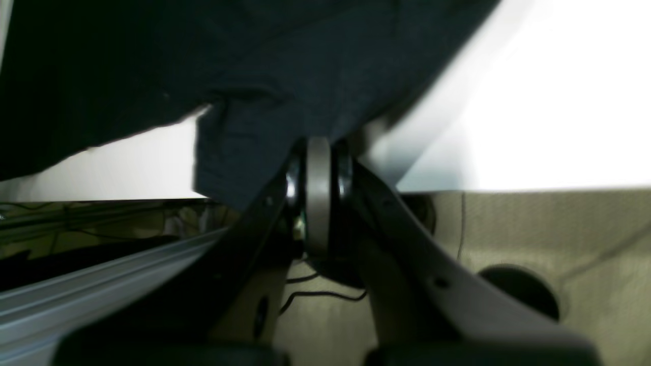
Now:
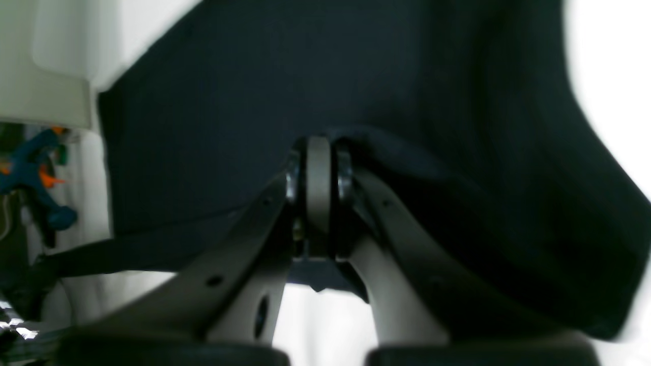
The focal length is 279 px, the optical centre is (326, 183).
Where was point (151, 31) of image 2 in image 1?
out of view
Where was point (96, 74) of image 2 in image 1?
out of view
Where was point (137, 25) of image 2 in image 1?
out of view
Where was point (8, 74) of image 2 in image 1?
out of view
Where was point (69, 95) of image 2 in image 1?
out of view
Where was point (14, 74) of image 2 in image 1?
out of view
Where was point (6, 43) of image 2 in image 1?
out of view
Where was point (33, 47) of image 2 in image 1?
out of view
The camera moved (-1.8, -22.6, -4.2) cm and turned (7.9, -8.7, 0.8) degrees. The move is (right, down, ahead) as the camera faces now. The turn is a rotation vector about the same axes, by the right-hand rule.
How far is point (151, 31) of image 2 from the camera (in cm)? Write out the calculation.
Match in image 1: out of view, so can't triangulate
Depth by eye ≈ 43.6 cm
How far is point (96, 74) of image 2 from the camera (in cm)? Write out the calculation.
Match in image 1: out of view, so can't triangulate
Depth by eye ≈ 56.3 cm
